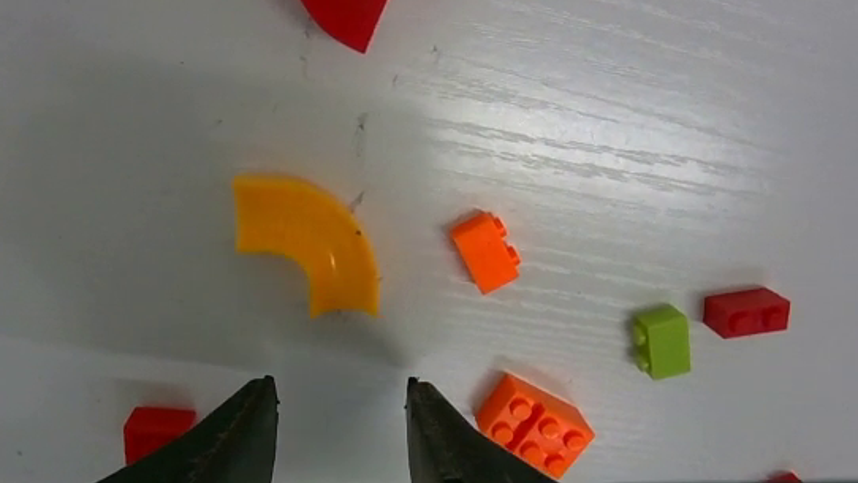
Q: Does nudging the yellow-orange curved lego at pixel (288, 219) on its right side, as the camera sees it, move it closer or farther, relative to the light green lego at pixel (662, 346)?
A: farther
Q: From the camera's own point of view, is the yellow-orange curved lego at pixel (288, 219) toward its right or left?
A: left
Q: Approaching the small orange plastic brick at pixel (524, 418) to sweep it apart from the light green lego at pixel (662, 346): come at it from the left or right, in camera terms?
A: right
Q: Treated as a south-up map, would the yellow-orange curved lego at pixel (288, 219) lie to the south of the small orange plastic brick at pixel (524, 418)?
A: yes
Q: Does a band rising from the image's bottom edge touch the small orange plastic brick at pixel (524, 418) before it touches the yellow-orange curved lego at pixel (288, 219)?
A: yes
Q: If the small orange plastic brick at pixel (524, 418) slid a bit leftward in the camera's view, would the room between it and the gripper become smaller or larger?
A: smaller
